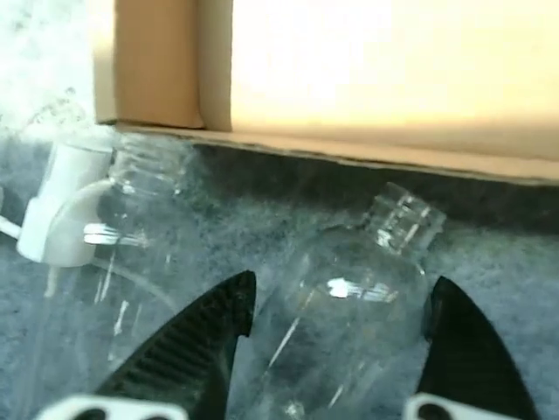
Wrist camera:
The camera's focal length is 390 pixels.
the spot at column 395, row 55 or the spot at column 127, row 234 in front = The spot at column 395, row 55.
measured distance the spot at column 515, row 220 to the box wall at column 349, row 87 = 63 mm.
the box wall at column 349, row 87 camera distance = 118 mm.
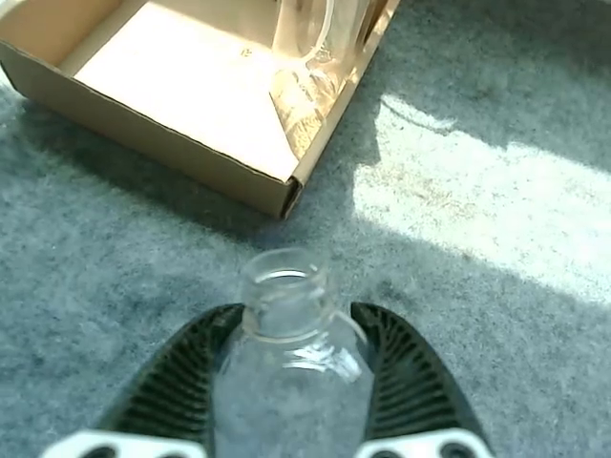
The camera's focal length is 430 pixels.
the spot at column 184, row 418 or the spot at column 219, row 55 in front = The spot at column 184, row 418.
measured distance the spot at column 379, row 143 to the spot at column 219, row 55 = 108 mm.
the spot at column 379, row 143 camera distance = 255 mm.
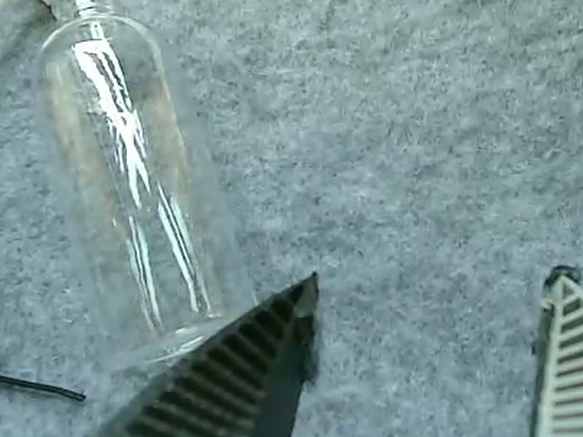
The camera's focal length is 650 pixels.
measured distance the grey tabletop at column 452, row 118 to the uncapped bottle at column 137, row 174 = 98 mm.
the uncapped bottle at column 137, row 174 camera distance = 205 mm.
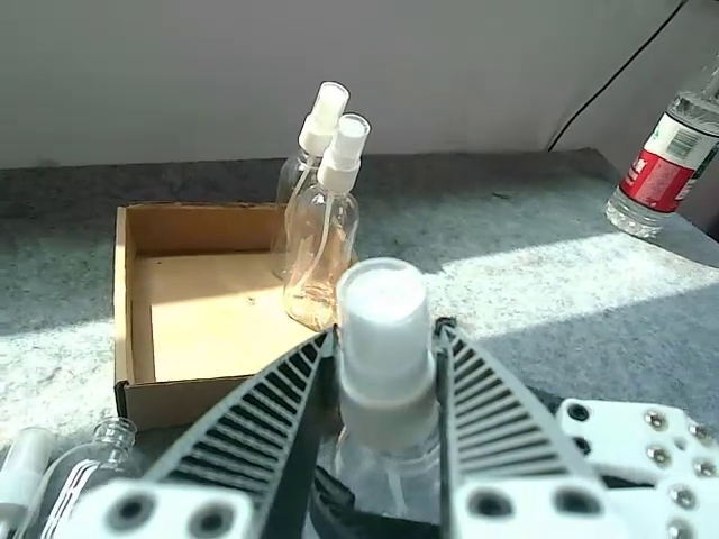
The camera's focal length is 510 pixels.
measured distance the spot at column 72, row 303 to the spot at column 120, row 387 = 111 mm.
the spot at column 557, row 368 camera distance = 376 mm.
